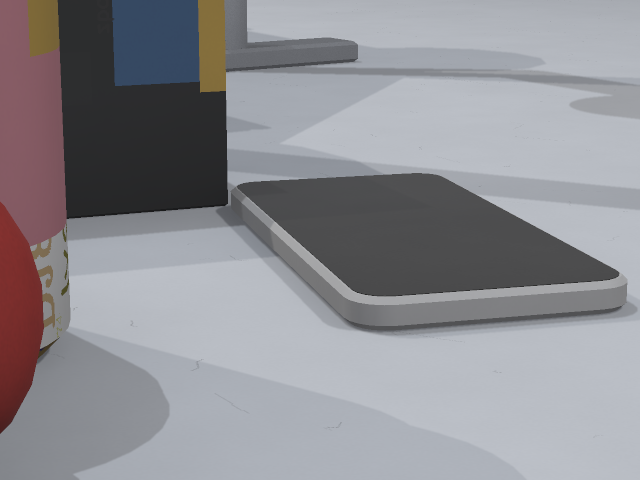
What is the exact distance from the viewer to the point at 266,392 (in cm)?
31.4

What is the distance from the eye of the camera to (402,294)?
35.6cm

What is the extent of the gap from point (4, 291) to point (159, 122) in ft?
0.774

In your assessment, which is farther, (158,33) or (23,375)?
(158,33)

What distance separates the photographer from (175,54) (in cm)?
47.7

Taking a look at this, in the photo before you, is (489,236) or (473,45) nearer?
(489,236)

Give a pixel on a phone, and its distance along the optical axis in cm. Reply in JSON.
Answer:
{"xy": [422, 252], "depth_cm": 39.7}

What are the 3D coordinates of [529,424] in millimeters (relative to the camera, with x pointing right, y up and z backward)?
(40, -35, -295)

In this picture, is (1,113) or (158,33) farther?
(158,33)

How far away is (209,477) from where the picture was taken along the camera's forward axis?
0.269 meters

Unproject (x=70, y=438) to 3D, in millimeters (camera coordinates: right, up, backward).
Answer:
(-47, -37, -288)

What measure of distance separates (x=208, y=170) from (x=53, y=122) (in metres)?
0.167

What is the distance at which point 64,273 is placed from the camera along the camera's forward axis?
0.334 m

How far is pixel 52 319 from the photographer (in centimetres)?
32.7

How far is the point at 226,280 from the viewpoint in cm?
40.2

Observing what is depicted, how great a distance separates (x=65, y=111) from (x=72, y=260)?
0.063 m

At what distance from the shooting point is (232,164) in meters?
0.567

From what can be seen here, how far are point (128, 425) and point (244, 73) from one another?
55.3 centimetres
